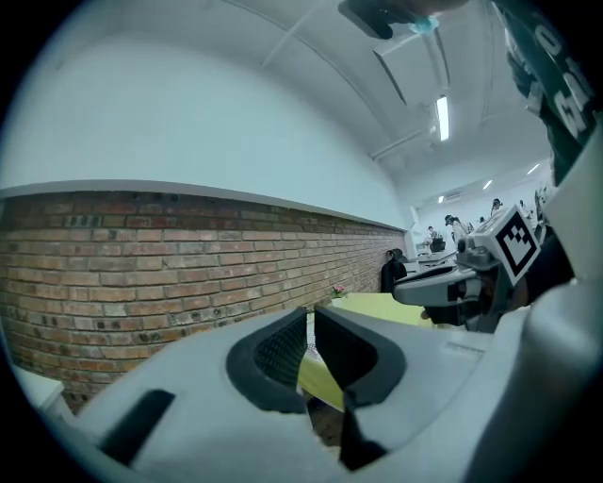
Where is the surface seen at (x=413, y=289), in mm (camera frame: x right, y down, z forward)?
(128, 60, 141)

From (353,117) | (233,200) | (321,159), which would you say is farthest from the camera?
(353,117)

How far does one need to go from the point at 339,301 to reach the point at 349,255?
20.79 inches

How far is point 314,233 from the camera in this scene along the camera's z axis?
104.6cm

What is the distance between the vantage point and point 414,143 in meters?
2.518

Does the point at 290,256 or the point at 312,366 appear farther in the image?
the point at 290,256

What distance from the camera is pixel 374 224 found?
5.778 ft

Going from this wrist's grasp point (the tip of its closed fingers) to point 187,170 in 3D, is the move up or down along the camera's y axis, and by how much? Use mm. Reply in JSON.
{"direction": "up", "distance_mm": 327}

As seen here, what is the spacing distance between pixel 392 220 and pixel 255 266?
2.345m

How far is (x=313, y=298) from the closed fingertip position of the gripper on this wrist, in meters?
0.863

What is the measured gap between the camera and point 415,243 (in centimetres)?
343.9

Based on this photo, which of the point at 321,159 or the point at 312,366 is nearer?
the point at 312,366

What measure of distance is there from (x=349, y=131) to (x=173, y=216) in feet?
8.113

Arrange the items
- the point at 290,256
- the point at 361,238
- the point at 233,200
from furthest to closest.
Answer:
the point at 361,238, the point at 290,256, the point at 233,200

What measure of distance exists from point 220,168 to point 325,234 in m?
0.845

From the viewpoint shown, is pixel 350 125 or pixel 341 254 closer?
pixel 341 254

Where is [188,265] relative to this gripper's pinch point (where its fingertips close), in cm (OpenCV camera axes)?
(-50.1, 6.0, 38.9)

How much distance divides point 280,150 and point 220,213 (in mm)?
531

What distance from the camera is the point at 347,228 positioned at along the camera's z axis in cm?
137.7

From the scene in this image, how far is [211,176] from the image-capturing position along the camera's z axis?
0.506m

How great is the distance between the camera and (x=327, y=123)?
1417 mm

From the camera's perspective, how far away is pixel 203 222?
1.895ft

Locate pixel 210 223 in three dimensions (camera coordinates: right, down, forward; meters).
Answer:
(-0.447, -0.074, 0.597)

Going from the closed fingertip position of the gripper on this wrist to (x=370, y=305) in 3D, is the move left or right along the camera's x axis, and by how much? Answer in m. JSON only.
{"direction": "right", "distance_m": 0.399}

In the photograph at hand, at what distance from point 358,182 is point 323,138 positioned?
622mm

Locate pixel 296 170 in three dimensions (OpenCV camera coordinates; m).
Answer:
(-0.059, -0.439, 0.858)

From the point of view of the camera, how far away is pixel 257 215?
0.774m
